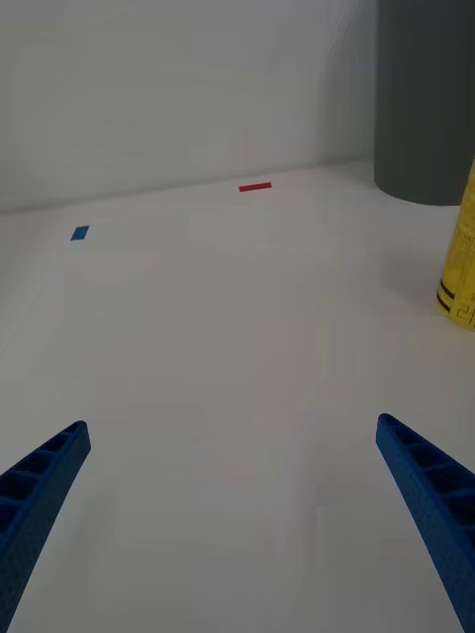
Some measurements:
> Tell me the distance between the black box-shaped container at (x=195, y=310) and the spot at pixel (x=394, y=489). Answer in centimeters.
No black box-shaped container in view, so I can't say.
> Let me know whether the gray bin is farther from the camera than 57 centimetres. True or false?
false
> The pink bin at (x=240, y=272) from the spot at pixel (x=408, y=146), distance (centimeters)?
I can't find the pink bin in this picture.
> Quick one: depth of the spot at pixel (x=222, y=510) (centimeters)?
about 21 centimetres
